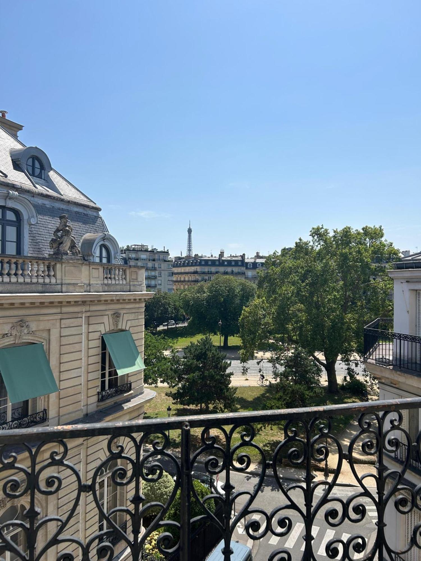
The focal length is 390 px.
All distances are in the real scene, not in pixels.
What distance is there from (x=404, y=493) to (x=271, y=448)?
12.8m

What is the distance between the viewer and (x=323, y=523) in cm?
1995

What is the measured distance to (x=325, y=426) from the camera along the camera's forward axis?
370cm

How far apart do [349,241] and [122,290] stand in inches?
1054

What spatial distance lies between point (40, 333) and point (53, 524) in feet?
20.6

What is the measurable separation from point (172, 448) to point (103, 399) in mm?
14389

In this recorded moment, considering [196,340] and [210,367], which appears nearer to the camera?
[210,367]

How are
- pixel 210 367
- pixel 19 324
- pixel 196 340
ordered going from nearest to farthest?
pixel 19 324
pixel 210 367
pixel 196 340

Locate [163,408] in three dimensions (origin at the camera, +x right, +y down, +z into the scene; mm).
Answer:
(-4378, 11976, 36656)

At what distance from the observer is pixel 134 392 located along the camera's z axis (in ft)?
58.5

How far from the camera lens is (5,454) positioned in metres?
11.4

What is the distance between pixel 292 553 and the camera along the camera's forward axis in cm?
1798

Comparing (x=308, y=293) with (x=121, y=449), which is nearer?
(x=121, y=449)

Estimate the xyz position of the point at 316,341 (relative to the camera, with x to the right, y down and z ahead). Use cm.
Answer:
(914, 529, 3375)

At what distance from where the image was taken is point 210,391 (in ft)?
98.2

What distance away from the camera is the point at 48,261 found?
13.8 meters

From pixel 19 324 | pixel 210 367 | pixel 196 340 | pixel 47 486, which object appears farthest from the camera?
pixel 196 340

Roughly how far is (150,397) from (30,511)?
50.6 ft

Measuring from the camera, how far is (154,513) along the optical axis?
63.3 ft

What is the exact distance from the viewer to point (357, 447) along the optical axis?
29016 millimetres

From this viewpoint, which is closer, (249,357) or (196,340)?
(249,357)

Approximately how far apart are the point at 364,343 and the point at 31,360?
45.5 feet

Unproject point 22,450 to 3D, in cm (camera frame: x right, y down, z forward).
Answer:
(-555, 504, 1156)
